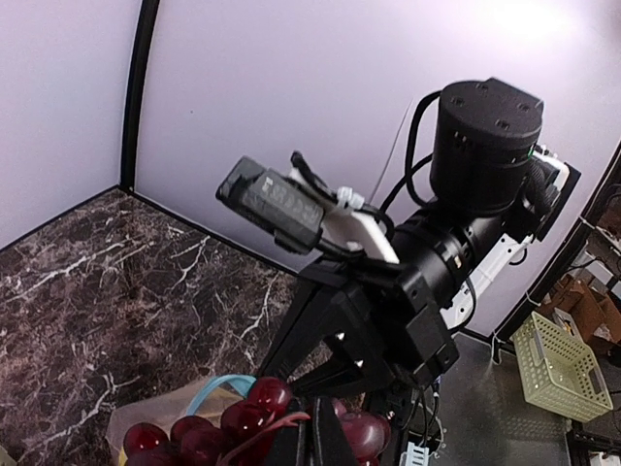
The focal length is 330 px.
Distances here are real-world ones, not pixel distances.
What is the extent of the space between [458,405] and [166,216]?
0.72 m

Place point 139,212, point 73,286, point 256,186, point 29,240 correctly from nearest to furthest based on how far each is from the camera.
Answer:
point 256,186 < point 73,286 < point 29,240 < point 139,212

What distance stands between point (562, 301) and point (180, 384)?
125.62 inches

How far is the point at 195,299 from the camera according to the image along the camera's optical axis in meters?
0.55

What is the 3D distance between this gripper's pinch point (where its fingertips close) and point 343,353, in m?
0.08

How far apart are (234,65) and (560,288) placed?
117.85 inches

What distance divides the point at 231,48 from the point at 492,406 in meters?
0.88

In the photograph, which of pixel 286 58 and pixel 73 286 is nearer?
pixel 73 286

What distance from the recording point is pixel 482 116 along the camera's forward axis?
0.14m

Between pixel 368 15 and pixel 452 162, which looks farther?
pixel 368 15

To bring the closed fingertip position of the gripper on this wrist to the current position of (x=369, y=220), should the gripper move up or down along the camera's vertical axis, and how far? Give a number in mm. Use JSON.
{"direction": "up", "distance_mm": 61}

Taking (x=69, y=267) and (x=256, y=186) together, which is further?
(x=69, y=267)

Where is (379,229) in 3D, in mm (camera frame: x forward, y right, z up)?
(163, 39, 2)

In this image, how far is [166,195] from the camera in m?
0.81

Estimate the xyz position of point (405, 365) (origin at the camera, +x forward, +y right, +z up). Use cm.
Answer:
(15.2, 5.1, -6.5)

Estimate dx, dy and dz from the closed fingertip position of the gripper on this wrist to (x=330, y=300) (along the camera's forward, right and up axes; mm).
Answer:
(67, 11, 22)

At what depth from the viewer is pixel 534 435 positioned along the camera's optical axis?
465 mm

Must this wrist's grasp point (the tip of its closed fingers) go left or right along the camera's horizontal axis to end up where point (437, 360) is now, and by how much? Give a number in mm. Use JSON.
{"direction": "right", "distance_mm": 65}

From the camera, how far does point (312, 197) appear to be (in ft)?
0.52

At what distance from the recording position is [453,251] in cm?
18.0

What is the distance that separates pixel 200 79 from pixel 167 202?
332mm

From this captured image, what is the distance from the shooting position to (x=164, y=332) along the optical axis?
0.47 m

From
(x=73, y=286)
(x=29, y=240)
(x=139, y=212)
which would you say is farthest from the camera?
(x=139, y=212)

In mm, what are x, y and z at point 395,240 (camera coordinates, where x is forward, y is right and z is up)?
(191, 55, -4)

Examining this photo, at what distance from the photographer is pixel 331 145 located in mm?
616

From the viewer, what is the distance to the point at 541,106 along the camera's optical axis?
13.9 centimetres

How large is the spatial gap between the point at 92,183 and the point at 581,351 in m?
1.33
